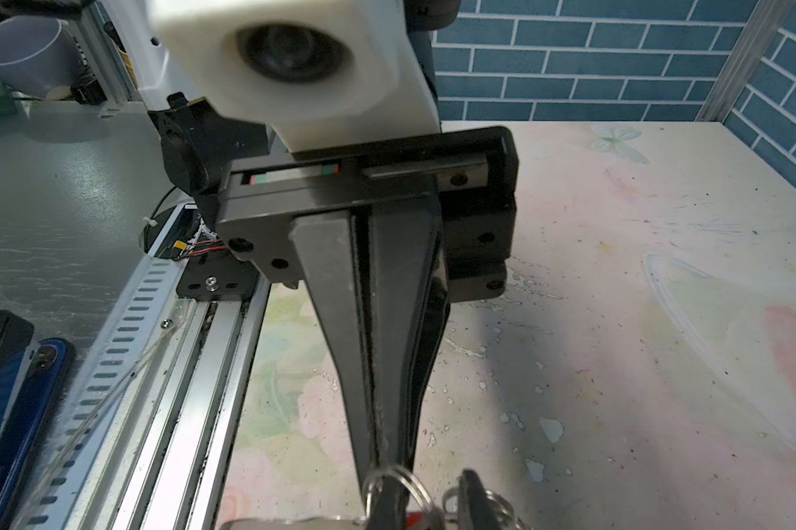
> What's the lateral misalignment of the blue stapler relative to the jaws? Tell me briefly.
11.9 inches left, more or less.
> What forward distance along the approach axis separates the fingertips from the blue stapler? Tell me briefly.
Approximately 6.0 inches.
